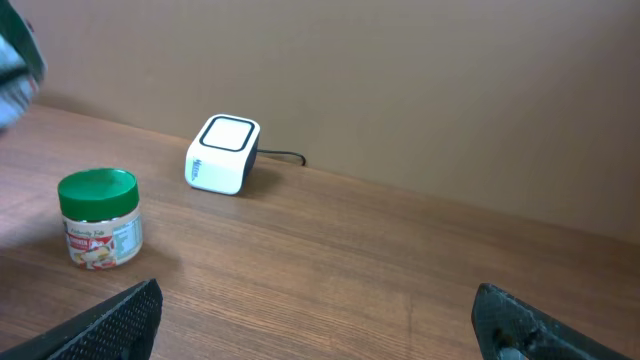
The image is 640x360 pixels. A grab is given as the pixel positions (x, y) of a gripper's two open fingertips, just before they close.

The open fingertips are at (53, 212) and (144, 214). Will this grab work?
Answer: Yes

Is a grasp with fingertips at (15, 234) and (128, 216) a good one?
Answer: No

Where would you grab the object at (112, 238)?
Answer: [[48, 217], [149, 203]]

